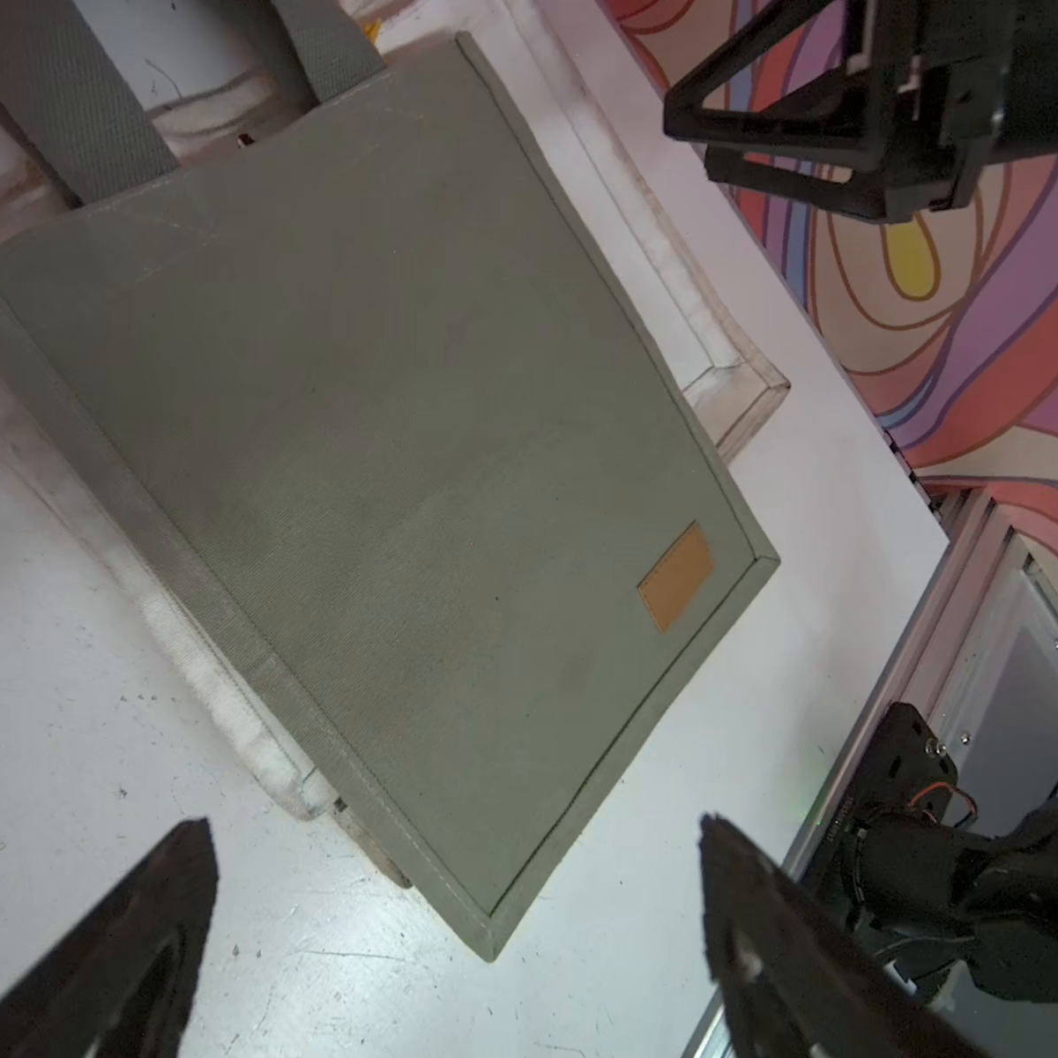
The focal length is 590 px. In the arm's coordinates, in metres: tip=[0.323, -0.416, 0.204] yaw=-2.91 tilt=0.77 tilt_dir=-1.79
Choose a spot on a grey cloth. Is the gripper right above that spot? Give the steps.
Grey cloth: pixel (331, 354)
Spot straight below the gripper: (301, 738)
Offset right in the image ≈ 0.004 m
Offset up in the image ≈ 0.143 m
Image right, in the arm's axes = (cos(yaw), sin(yaw)) = (cos(-2.91), sin(-2.91)) = (-0.973, -0.230)
Image up, in the arm's axes = (-sin(yaw), cos(yaw)) = (0.230, -0.973)
Move = offset right * image right + offset up * image up = 0.004 * (-0.973, -0.230) + 0.143 * (0.230, -0.973) = (0.029, -0.140) m
Target = tip + move = (0.323, -0.416) + (0.029, -0.140) = (0.352, -0.556) m
Length of the move = sqrt(0.029^2 + (-0.140)^2) = 0.143 m
Lined up (within 0.02 m)? 0.143 >= 0.02, so no
